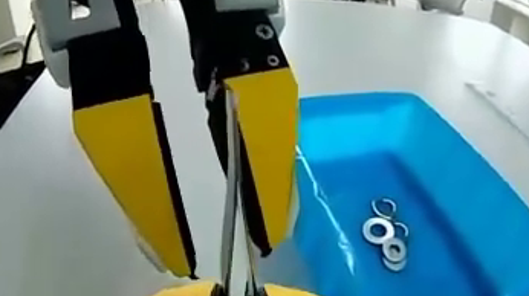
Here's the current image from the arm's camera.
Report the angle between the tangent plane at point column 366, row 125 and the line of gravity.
8 deg

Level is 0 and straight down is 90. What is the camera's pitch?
38 deg

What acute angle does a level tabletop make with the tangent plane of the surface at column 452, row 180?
82 deg

